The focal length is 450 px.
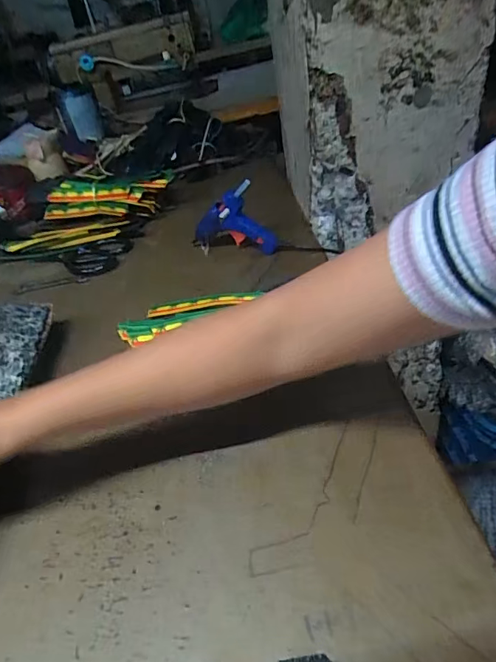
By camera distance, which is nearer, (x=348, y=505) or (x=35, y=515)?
(x=348, y=505)

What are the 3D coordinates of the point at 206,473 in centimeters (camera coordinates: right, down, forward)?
(-3.7, 12.6, 40.2)

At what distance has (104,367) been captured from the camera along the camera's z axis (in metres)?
0.345

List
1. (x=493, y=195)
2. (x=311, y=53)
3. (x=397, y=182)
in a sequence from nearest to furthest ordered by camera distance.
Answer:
(x=493, y=195), (x=311, y=53), (x=397, y=182)

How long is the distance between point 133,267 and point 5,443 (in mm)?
455

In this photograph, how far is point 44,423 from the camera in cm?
33.4

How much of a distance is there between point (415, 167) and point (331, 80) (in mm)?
160

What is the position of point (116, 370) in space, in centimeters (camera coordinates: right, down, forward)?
(-9.9, 3.0, 34.3)

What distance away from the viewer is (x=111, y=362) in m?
0.347

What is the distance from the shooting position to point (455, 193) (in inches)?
9.22

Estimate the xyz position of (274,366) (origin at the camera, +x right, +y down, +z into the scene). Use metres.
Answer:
(0.019, 0.026, 0.335)

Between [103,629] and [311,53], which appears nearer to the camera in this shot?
[103,629]

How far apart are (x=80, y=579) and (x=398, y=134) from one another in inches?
22.96

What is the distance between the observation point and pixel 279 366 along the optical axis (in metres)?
0.335

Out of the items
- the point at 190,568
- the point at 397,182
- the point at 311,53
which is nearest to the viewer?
the point at 190,568

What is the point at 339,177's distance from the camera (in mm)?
612

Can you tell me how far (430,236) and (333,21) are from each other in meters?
0.364

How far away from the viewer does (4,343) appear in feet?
1.753

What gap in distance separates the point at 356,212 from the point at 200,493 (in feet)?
1.456

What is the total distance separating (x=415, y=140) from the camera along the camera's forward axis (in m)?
0.575

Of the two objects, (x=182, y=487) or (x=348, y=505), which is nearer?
(x=348, y=505)

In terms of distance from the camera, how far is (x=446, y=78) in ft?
1.743

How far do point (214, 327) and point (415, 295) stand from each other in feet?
0.483
